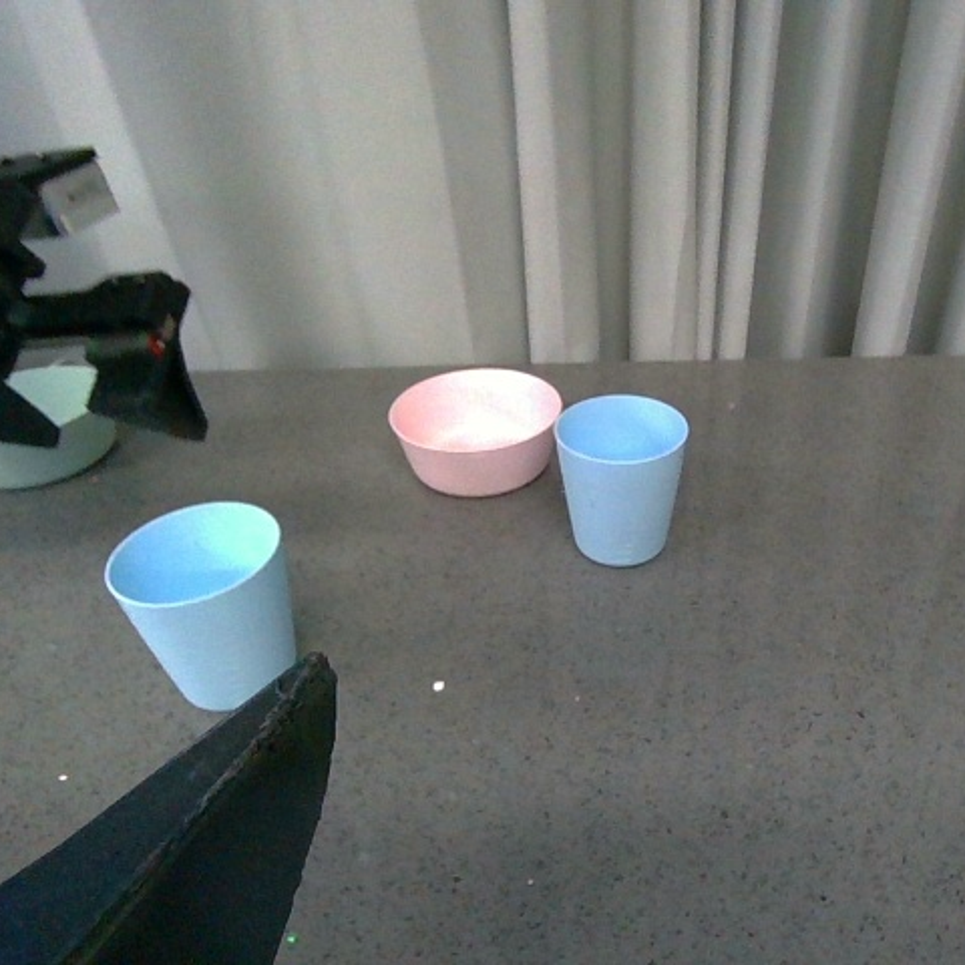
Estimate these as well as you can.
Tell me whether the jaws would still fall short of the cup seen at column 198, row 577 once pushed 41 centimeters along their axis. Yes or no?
no

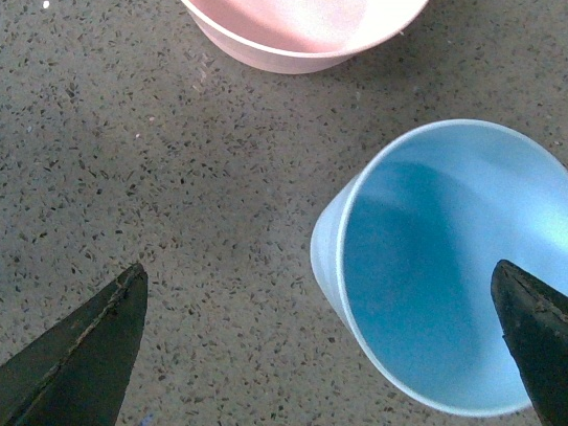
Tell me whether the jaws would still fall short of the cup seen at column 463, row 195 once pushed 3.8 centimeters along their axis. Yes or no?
yes

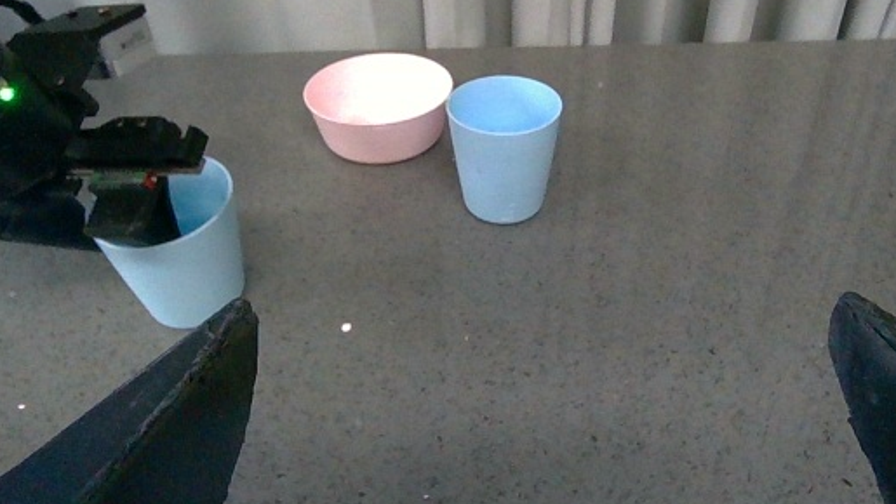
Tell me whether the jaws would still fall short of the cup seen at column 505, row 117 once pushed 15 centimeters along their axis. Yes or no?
yes

